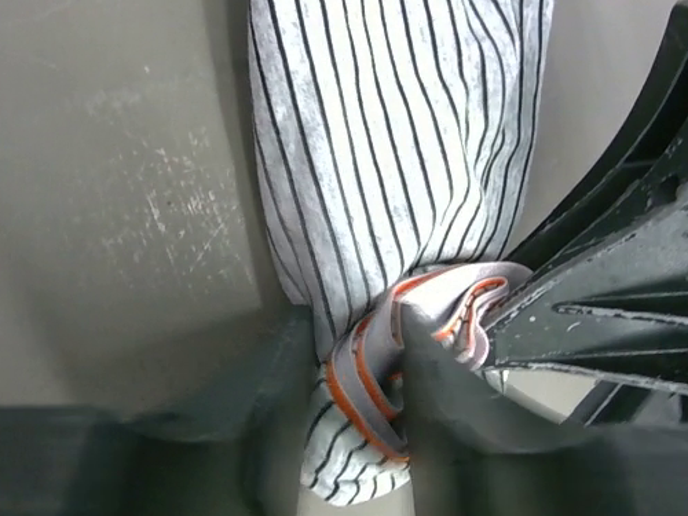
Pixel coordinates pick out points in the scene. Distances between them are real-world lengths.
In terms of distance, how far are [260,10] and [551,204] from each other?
6.13 inches

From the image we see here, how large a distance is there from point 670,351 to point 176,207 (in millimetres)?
148

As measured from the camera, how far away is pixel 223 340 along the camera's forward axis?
5.45 inches

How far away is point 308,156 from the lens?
0.136m

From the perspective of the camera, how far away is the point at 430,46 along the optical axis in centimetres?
15.1

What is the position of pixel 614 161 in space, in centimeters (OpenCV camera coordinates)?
(8.3, -3.0, 16.3)

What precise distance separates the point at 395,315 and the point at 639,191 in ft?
0.244

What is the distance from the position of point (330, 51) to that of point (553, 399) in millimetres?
189

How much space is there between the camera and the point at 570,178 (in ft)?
0.788

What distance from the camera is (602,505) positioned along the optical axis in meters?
0.031

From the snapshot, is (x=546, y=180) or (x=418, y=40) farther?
(x=546, y=180)

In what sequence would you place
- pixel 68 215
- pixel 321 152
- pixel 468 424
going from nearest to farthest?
pixel 468 424 → pixel 68 215 → pixel 321 152

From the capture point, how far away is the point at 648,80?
15.8 cm

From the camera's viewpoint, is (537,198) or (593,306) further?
(537,198)

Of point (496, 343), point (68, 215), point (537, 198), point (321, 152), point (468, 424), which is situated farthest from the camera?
point (537, 198)

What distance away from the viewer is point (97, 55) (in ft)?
0.377

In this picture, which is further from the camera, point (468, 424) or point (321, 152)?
point (321, 152)

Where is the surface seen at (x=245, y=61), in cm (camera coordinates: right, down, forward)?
(-2.5, -5.0, 13.7)

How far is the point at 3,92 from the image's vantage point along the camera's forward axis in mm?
105

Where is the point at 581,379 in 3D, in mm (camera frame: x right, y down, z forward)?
(115, 59, 259)

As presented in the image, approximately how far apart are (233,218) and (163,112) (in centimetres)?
3.0

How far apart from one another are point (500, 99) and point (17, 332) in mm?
143

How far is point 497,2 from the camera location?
161mm
